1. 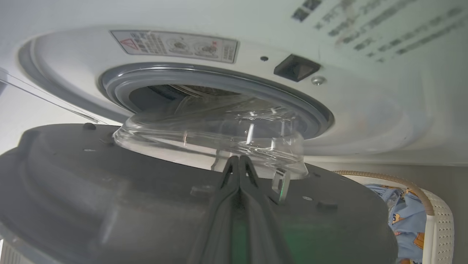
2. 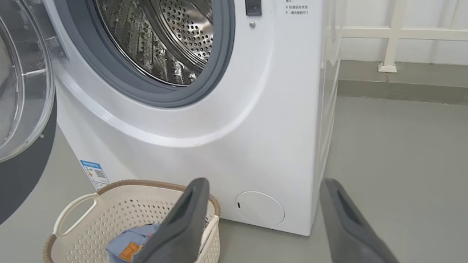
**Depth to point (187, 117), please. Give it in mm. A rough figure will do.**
The depth is 519 mm.

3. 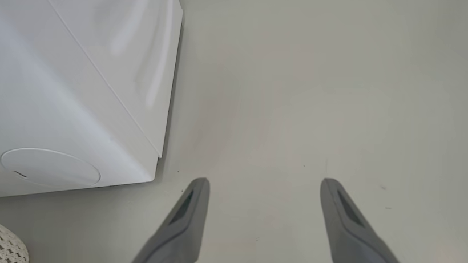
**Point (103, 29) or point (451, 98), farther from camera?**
That would be point (451, 98).

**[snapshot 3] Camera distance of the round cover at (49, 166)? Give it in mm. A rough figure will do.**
Its depth is about 341 mm.

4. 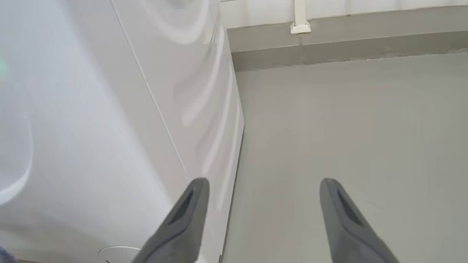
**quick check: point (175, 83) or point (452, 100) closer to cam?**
Point (175, 83), by the look of it.

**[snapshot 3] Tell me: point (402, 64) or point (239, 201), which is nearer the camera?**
point (239, 201)

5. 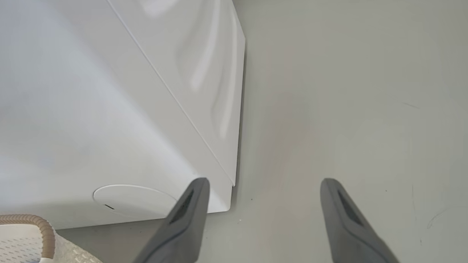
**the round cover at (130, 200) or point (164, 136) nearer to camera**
Point (164, 136) is nearer.

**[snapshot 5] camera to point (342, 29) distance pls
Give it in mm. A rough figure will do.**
566 mm, roughly.

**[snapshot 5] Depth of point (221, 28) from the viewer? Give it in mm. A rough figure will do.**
Around 466 mm.

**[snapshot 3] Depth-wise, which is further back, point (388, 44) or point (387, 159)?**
Looks like point (388, 44).

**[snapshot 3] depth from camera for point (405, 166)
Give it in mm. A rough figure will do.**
About 360 mm.

